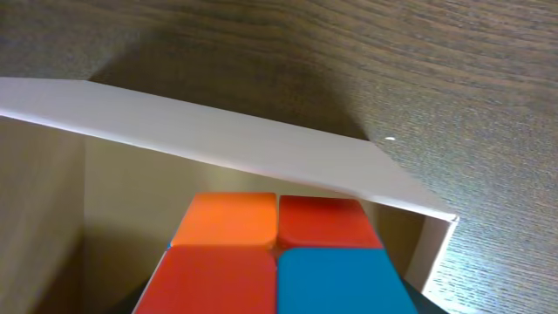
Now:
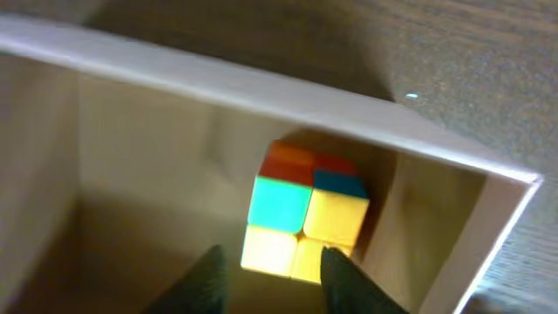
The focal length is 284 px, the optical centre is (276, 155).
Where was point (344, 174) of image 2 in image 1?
hidden
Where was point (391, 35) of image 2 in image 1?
[369, 87]
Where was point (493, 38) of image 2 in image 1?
[457, 91]
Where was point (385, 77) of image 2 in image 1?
[366, 122]
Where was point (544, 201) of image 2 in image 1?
[513, 232]
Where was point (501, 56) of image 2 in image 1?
[465, 105]
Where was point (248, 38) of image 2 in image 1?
[245, 89]
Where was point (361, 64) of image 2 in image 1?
[344, 112]
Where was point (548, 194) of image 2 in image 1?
[517, 225]
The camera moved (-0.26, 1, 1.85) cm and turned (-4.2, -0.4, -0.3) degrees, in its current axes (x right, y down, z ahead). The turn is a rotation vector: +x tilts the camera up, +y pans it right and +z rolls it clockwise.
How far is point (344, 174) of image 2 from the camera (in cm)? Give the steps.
In image 1: hidden, so can't triangulate
Depth ≈ 14.4 cm
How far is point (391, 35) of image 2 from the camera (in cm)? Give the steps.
In image 1: (369, 87)
Lens distortion: small
Corrected for the turn = (369, 87) rotated by (4.2, 0.4, 0.3) degrees = (374, 65)
Parallax in y = 65 − 35 = 30 px
Pixels from centre = 65 − 155 = -90 px
Depth = (focal length × move down − pixels from centre × move ahead) / parallax = (284 × 1 − (-90) × 1.85) / 30 = (284 − (-166.5)) / 30 = 450.5 / 30 = 15.0 cm
